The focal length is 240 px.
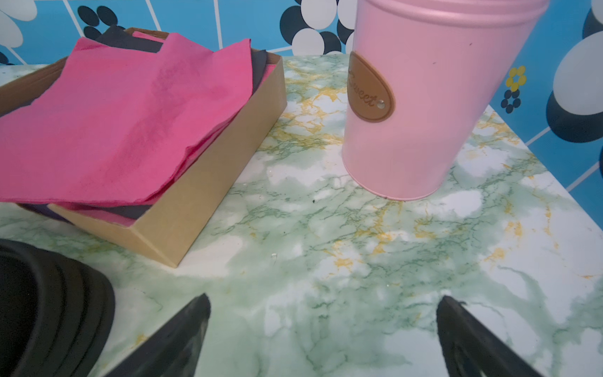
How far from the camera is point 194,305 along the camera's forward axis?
89mm

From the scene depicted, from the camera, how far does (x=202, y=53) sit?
0.870 ft

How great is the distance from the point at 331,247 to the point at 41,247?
0.221 metres

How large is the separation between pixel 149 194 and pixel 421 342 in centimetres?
19.2

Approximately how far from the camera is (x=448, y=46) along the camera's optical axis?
108 mm

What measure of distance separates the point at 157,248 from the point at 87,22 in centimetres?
40.8

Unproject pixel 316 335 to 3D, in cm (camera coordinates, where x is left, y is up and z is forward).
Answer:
(-1.0, -8.6, 15.3)

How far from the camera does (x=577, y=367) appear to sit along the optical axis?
0.434 feet

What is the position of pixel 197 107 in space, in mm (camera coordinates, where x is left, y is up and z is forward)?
(91, 68, 214)

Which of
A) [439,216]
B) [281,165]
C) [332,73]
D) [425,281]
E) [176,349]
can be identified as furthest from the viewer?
[332,73]

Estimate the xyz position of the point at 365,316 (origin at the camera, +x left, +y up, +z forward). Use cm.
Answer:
(-4.3, -7.9, 15.7)

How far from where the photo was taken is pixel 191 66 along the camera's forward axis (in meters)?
0.246

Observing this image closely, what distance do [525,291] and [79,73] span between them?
42.0 cm

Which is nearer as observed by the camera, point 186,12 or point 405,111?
point 405,111

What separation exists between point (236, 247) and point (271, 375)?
8.1 cm

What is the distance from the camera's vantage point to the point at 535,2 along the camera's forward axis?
3.69 inches

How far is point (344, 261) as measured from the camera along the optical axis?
0.178 metres

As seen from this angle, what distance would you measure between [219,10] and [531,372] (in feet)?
1.504

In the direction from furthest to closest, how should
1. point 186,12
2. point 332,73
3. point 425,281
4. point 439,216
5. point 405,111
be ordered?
point 186,12, point 332,73, point 439,216, point 425,281, point 405,111

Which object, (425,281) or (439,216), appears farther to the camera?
(439,216)

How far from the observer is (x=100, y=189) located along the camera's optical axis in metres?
0.164

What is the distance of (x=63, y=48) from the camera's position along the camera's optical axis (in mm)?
396

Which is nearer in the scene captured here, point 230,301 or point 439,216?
point 230,301
